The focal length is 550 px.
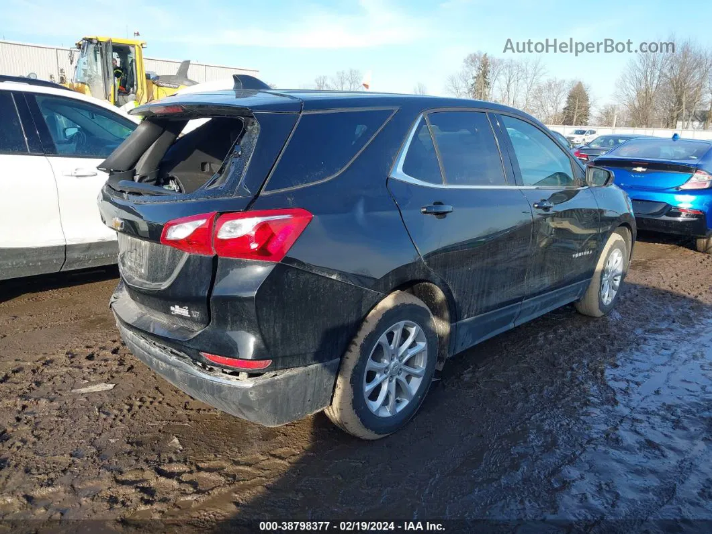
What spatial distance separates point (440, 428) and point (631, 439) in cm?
105

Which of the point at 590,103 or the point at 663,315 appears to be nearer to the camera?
the point at 663,315

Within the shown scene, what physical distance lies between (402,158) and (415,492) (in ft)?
5.39

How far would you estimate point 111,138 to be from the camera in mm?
5047

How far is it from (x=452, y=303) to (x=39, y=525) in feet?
7.26

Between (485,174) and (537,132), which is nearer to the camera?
(485,174)

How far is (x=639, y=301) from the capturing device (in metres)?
5.51

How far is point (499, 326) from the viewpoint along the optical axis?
3.61 metres

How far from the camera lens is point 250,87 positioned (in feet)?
10.4

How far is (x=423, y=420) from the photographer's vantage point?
124 inches

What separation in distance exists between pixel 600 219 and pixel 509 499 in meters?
2.69

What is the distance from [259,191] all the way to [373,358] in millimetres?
1051

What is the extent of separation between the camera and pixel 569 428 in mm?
3133

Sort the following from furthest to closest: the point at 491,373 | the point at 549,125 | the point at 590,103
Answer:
the point at 590,103
the point at 549,125
the point at 491,373

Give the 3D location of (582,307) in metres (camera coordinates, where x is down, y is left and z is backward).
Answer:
(0.36, -1.98, -4.83)

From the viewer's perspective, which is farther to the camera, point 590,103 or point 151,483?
point 590,103

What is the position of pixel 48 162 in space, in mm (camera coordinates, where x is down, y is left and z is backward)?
(-835, 2470, -4422)

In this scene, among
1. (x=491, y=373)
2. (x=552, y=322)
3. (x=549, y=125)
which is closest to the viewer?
(x=491, y=373)

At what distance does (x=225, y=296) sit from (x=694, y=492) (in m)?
2.37

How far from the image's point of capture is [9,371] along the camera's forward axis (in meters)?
3.56

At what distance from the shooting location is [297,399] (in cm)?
248

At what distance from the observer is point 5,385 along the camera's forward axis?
3377mm

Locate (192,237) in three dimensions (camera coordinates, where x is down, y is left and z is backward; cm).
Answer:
(-12, 69, -231)
